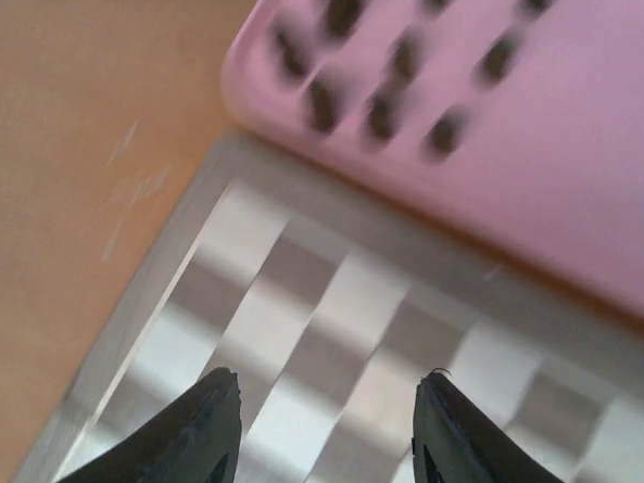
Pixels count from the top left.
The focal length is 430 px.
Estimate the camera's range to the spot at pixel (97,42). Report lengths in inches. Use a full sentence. The depth at the spot at pixel (97,42) is 9.7 in.
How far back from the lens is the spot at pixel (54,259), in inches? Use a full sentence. The spot at pixel (54,259) is at a depth of 8.9 in.
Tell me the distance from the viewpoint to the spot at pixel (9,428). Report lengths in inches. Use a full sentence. Looking through the camera, the spot at pixel (9,428) is about 8.5 in away.
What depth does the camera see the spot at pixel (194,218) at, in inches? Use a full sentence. The camera is separated from the spot at pixel (194,218) by 7.8 in.
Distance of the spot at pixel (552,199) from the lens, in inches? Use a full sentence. From the viewpoint of this photo, the spot at pixel (552,199) is 8.1 in away.
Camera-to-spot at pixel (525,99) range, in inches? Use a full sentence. The z-distance from the camera to the spot at pixel (525,99) is 8.4 in.
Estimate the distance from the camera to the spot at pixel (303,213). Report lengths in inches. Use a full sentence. The camera sees the spot at pixel (303,213) at a depth of 7.7 in.
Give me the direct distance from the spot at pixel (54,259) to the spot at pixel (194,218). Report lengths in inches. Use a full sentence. The distance of the spot at pixel (54,259) from the spot at pixel (194,218) is about 3.6 in.
